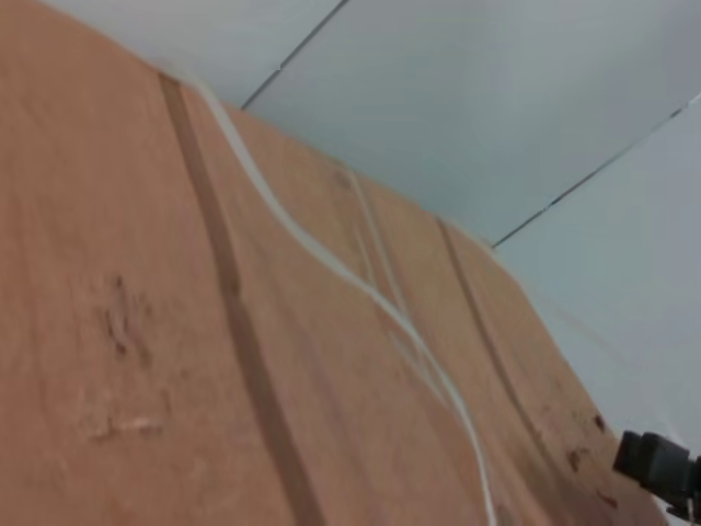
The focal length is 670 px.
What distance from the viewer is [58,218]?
173 millimetres

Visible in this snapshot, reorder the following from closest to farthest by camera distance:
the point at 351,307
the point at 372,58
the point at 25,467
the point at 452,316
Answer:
the point at 25,467 < the point at 351,307 < the point at 452,316 < the point at 372,58

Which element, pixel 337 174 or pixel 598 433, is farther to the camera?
pixel 598 433

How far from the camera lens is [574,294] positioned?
2.473 feet

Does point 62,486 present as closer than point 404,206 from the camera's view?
Yes

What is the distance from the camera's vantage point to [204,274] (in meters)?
0.207

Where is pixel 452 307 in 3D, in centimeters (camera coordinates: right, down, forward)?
(5.9, 2.2, 36.1)

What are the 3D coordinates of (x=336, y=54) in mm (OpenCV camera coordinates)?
(-6, -193, 609)

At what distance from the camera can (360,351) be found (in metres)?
0.252

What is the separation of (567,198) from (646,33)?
194mm

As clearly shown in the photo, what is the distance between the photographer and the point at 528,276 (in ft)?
2.576

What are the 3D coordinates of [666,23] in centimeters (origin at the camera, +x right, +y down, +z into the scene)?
(30.8, -23.1, 64.1)

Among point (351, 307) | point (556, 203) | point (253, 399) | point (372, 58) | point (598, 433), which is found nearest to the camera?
point (253, 399)

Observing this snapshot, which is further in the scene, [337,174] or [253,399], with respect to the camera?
[337,174]

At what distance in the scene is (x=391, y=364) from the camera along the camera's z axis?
0.865 feet

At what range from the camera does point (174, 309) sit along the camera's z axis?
18.6 centimetres

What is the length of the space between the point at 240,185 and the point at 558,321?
582mm

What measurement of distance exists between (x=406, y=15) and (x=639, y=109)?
283 millimetres

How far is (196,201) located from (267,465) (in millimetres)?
97

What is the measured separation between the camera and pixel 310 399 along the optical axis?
0.208 metres

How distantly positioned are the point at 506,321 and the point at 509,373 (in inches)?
2.54

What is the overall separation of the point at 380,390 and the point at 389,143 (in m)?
0.480

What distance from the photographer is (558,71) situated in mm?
661
